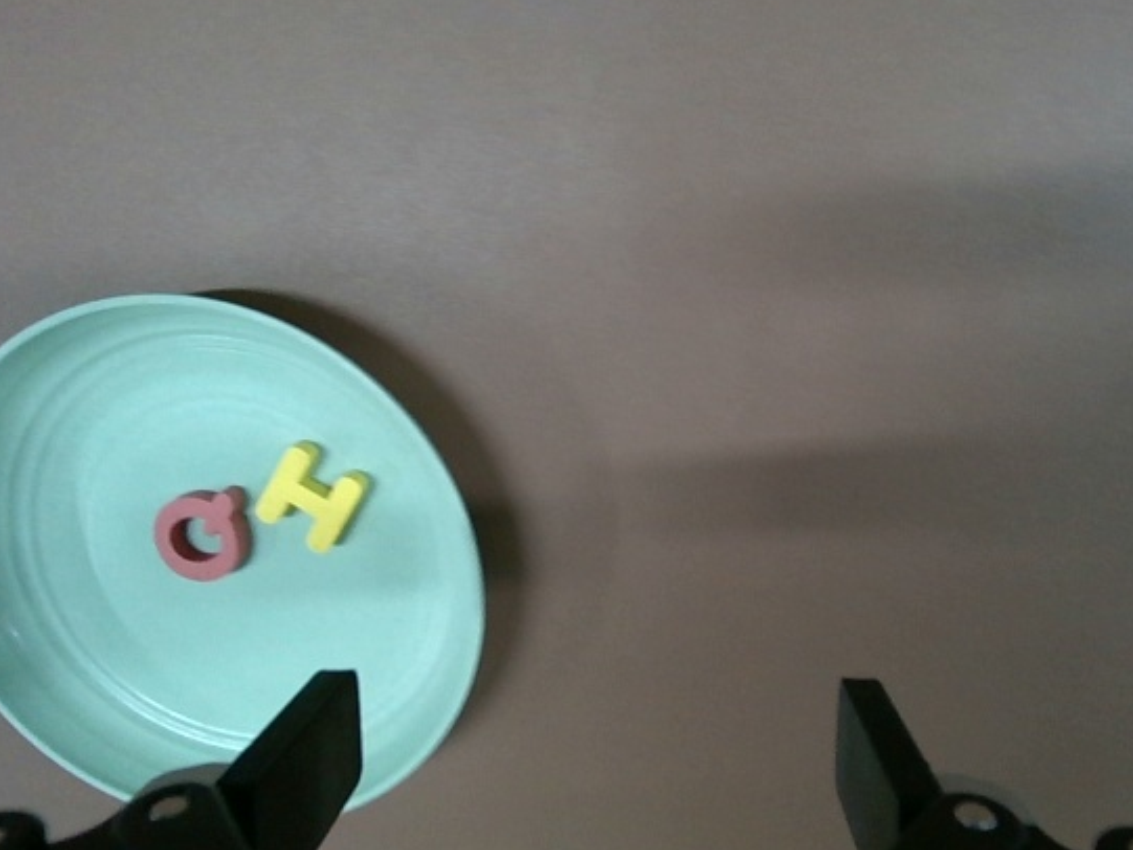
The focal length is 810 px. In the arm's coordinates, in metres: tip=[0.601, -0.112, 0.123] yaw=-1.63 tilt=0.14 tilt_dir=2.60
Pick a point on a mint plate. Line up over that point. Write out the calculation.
Mint plate: at (424, 708)
Going straight down, the gripper lands at: (645, 510)
Offset right in the picture ≈ -0.081 m
Offset up in the picture ≈ -0.070 m
Picture right, in the arm's axes = (cos(yaw), sin(yaw)) = (cos(-1.63), sin(-1.63)) = (-0.059, -0.998)
Picture up, in the arm's axes = (-sin(yaw), cos(yaw)) = (0.998, -0.059)
Move = offset right * picture right + offset up * picture up = -0.081 * (-0.059, -0.998) + (-0.070) * (0.998, -0.059) = (-0.065, 0.085) m
Target = tip + move = (0.601, -0.112) + (-0.065, 0.085) = (0.536, -0.027) m
Length of the move = sqrt((-0.065)^2 + 0.085^2) = 0.107 m
Already lined up (within 0.02 m)? 0.107 >= 0.02, so no
